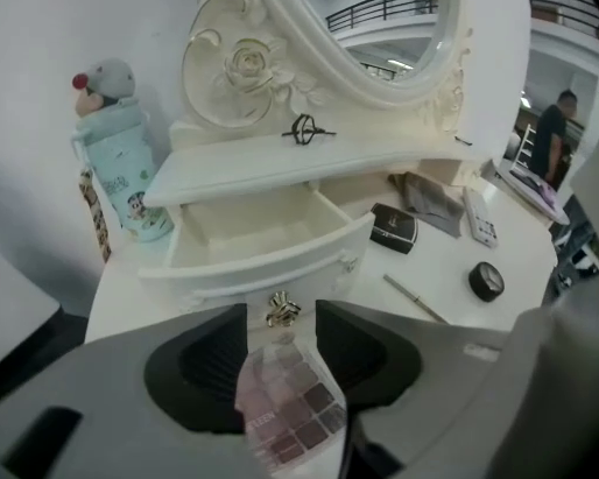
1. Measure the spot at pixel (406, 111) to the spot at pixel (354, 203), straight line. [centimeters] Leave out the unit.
24.3
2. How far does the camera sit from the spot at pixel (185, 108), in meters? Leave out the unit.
0.161
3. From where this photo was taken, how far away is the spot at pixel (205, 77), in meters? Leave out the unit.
0.142
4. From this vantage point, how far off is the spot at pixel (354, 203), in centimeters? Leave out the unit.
28.1
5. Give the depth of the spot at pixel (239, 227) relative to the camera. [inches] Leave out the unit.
7.7
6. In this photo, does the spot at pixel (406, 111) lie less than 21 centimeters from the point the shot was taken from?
no
